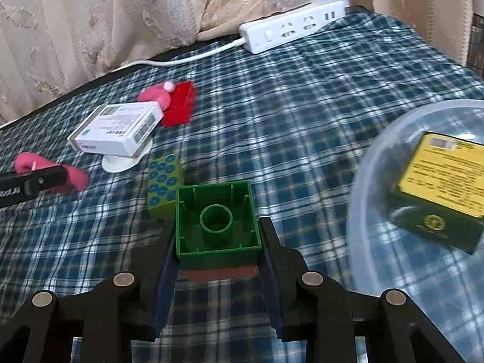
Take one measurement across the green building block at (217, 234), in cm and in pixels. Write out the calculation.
True span ≈ 3.4 cm
Edges: (213, 184), (220, 267)
Span in the image = √((220 - 213)² + (267 - 184)²) = 83 px
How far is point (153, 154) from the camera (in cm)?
28.8
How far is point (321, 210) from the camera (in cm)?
18.3
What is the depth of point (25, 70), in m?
0.50
